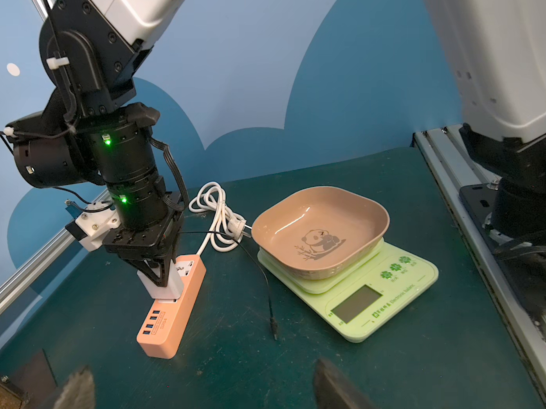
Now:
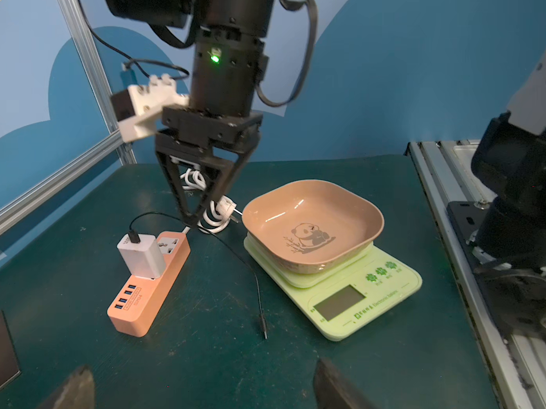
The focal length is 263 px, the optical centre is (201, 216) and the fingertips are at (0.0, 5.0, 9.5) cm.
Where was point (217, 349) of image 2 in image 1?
[242, 363]
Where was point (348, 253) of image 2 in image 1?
[358, 254]
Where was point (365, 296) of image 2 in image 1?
[381, 294]
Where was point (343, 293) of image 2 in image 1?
[359, 293]
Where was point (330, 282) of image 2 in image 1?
[345, 284]
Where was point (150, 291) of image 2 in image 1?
[173, 314]
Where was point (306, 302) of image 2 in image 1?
[323, 307]
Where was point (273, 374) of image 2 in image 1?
[299, 383]
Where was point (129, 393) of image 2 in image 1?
out of view
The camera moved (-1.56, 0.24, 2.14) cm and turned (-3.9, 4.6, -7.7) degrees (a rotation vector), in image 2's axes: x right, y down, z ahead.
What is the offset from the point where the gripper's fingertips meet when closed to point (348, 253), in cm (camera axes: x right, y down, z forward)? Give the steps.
In image 1: (358, 254)
Lens distortion: small
Without the rotation = (358, 254) rotated by (3.9, -4.6, 7.7) degrees = (324, 253)
Parallax in x = 324 - 348 = -24 px
Pixels from centre = 324 - 201 = 123 px
Depth = (focal length × move right - pixels from centre × move ahead) / parallax = (263 × (-1.56) - 123 × 2.14) / (-24) = (-410.28 - 263.22) / (-24) = -673.5 / (-24) = 28.1 cm
Right of the camera ≈ 15.8 cm
Down from the camera ≈ 3.7 cm
From the fingertips = (right, down, depth) - fingertips = (15.8, 3.7, 28.1) - (0.0, 5.0, 9.5) = (15.8, -1.3, 18.6) cm
Between the fingers? no
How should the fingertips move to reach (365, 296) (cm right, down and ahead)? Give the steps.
In image 1: (381, 294)
Lens distortion: small
Without the rotation = (381, 294) rotated by (3.9, -4.6, 7.7) degrees = (339, 292)
Parallax in x = 339 - 365 = -26 px
Pixels from centre = 339 - 201 = 138 px
Depth = (focal length × move right - pixels from centre × move ahead) / parallax = (263 × (-1.56) - 138 × 2.14) / (-26) = (-410.28 - 295.32) / (-26) = -705.6 / (-26) = 27.1 cm
Right of the camera ≈ 16.9 cm
Down from the camera ≈ 7.7 cm
From the fingertips = (right, down, depth) - fingertips = (16.9, 7.7, 27.1) - (0.0, 5.0, 9.5) = (16.9, 2.7, 17.6) cm
Between the fingers? no
